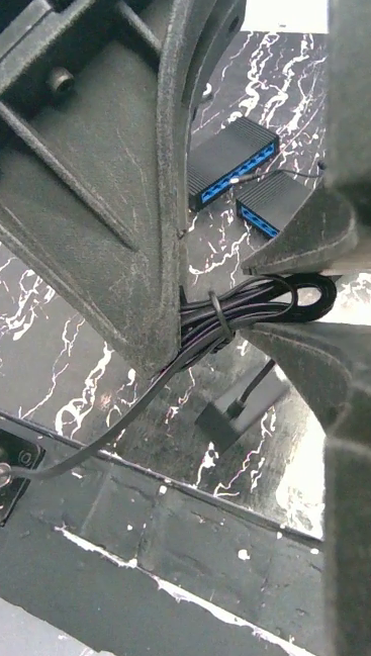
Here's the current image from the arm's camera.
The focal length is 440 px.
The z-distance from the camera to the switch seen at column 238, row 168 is 50.8cm.
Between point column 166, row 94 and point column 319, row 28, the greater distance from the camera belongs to point column 319, row 28.
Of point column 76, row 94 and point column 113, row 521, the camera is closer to point column 76, row 94.
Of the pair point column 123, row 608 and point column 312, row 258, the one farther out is point column 123, row 608.
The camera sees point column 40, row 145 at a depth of 10.6cm.
